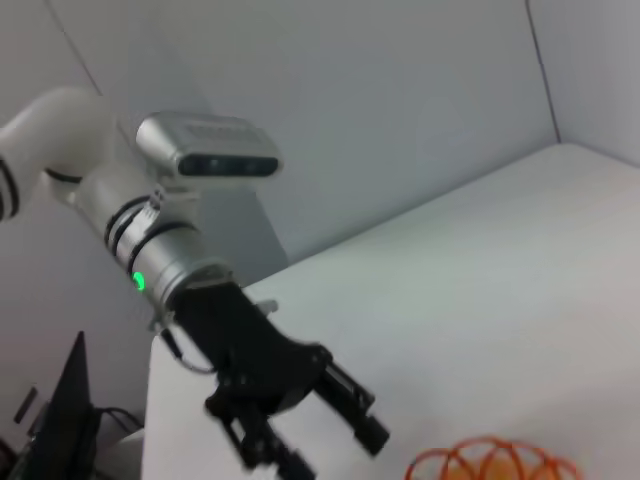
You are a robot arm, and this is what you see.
Operator: What's the as-the-crow-flies distance from the surface at (588, 135) to the surface at (443, 349), in centimetres? Leave out the unit.
Robot: 36
Operator: What's the camera's distance to the surface at (273, 112), in centimetres? Leave out the unit.
Robot: 69
Operator: how far away is the surface at (443, 349) from the camera in this shot
Use centimetres. Leave out the unit.
Robot: 53
Operator: Tell which is farther away: the surface at (598, 332) or the surface at (546, 250).
Robot: surface at (546, 250)
Operator: which is deeper the surface at (75, 306) or the surface at (588, 135)
Robot: surface at (75, 306)
Operator: Report the depth value at the surface at (427, 122). Use centimetres. Leave out the unit.
Robot: 74
Operator: Compute the norm of the vector from the surface at (273, 112) to the surface at (427, 122). Use centimetres. Leave out the unit.
Robot: 19
Operator: How distant is the surface at (546, 250) from the surface at (598, 332), in centimetres? Leave out the unit.
Robot: 14
